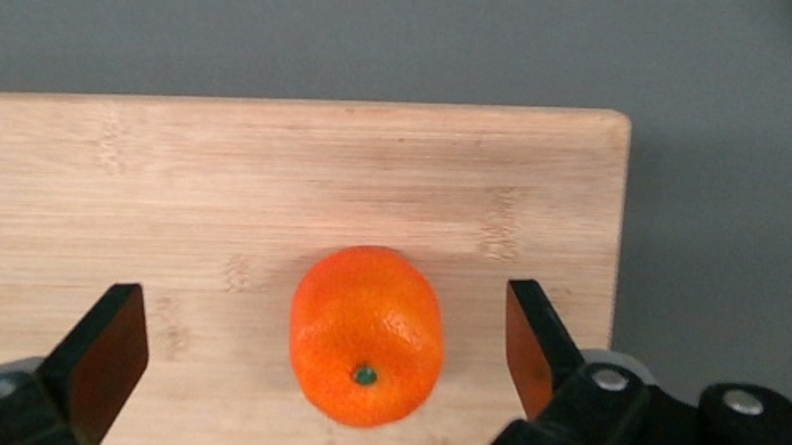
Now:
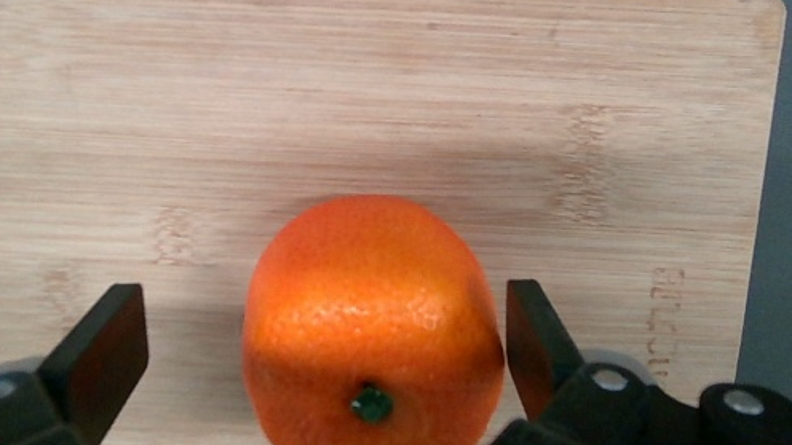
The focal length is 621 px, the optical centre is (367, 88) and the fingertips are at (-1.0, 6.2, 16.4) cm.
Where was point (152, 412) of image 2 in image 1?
[225, 386]
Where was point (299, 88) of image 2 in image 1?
[317, 180]
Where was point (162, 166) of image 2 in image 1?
[230, 230]
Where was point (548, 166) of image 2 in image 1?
[478, 225]
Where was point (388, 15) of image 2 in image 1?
[373, 133]
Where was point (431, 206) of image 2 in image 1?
[404, 251]
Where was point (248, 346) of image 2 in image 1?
[291, 344]
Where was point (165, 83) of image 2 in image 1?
[232, 178]
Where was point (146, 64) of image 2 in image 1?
[219, 167]
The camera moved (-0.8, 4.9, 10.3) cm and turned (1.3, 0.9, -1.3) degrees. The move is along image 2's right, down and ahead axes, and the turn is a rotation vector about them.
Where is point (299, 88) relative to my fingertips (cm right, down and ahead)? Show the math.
In image 1: (317, 180)
Lens distortion: small
Without the rotation = (317, 180) rotated by (-1.3, -0.9, 1.3) degrees = (305, 193)
Shift in y = 193 - 88 = 105 px
Pixels from centre = 193 - 88 = 105 px
Depth = (focal length · move down - pixels from centre · move ahead) / shift = (621 · 4.9 - 105 · 10.3) / 105 = (3042.9 - 1081.5) / 105 = 1961.4 / 105 = 18.7 cm
Right of the camera = (x - centre x) · depth / focal length = (299 - 367) · 18.7 / 621 = -2.0 cm
Down from the camera = (y - centre y) · depth / focal length = (88 - 88) · 18.7 / 621 = 0.0 cm
From the fingertips = (right, down, depth) - fingertips = (-2.0, 0.0, 18.7) - (-1.0, 6.2, 16.4) = (-1.0, -6.2, 2.3) cm
Would closing now pinch that exact spot? no
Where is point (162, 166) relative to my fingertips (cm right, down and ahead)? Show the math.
In image 1: (230, 230)
Lens distortion: small
Without the rotation = (230, 230) rotated by (-1.3, -0.9, 1.3) degrees = (216, 242)
Shift in y = 242 - 166 = 76 px
Pixels from centre = 242 - 88 = 154 px
Depth = (focal length · move down - pixels from centre · move ahead) / shift = (621 · 4.9 - 154 · 10.3) / 76 = (3042.9 - 1586.2) / 76 = 1456.7 / 76 = 19.2 cm
Right of the camera = (x - centre x) · depth / focal length = (162 - 367) · 19.2 / 621 = -6.3 cm
Down from the camera = (y - centre y) · depth / focal length = (166 - 88) · 19.2 / 621 = 2.4 cm
From the fingertips = (right, down, depth) - fingertips = (-6.3, 2.4, 19.2) - (-1.0, 6.2, 16.4) = (-5.3, -3.8, 2.8) cm
Would closing now pinch that exact spot? no
